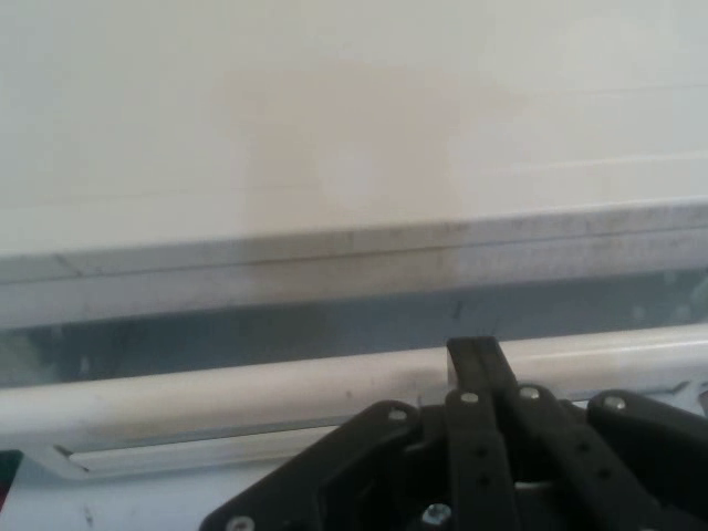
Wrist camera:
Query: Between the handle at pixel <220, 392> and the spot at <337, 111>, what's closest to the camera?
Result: The handle at pixel <220, 392>
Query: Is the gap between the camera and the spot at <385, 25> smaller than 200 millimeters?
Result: No
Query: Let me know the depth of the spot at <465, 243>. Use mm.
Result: 242 millimeters
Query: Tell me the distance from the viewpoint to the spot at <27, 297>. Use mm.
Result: 237 millimeters
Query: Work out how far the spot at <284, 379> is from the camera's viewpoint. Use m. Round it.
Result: 0.22 meters
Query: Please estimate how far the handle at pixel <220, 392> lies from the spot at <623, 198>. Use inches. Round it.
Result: 6 inches
